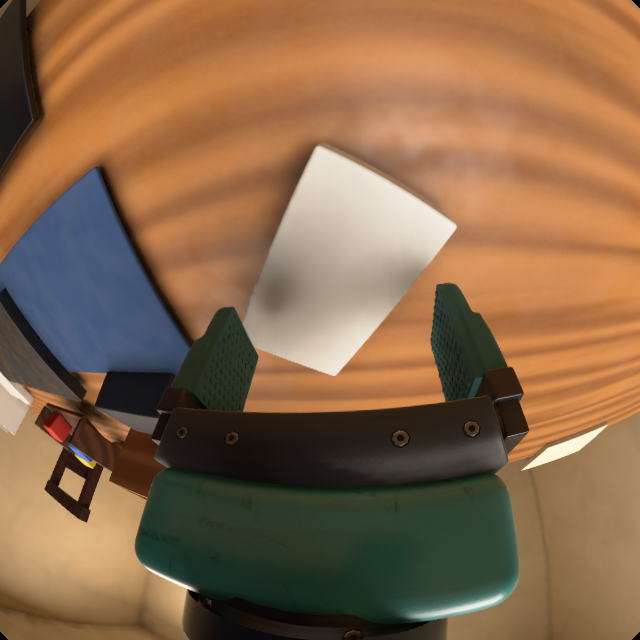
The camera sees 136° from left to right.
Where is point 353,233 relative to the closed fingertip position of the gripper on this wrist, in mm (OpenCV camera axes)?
(7, -42, -12)

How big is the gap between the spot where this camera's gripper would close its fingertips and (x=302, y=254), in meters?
0.038

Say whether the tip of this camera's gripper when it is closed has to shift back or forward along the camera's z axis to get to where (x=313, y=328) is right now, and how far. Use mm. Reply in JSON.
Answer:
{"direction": "forward", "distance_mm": 30}

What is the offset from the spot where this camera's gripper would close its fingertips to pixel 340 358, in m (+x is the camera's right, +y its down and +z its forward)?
(0.006, 0.023, 0.046)

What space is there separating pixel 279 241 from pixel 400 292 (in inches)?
2.68

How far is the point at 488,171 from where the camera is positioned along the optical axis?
0.369 ft

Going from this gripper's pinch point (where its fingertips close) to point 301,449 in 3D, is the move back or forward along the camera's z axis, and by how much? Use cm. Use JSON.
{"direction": "back", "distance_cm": 7.1}

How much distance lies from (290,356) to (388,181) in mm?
124

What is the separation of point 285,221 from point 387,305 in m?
0.070

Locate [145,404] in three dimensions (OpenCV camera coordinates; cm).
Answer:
(-17.0, 8.2, 21.5)

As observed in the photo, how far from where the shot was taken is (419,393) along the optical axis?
0.246m

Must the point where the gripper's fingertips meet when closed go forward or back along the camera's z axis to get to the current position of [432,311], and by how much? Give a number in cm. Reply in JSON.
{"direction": "forward", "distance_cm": 4.9}

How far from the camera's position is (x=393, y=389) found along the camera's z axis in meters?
0.244

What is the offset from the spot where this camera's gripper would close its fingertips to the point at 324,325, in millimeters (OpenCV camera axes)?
(-5, 1, 27)

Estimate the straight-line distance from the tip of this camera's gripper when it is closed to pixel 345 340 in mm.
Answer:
37

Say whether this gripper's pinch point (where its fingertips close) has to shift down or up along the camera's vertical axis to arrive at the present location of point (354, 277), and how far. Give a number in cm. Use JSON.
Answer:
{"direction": "up", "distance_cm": 2.4}

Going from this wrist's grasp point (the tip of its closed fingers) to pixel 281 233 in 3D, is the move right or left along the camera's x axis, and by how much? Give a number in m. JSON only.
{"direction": "left", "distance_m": 0.026}

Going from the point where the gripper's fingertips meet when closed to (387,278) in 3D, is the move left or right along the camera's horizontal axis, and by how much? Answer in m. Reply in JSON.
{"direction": "right", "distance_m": 0.027}

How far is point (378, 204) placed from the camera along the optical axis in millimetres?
109

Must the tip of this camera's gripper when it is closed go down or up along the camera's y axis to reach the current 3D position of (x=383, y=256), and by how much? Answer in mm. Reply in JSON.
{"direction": "up", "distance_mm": 33}
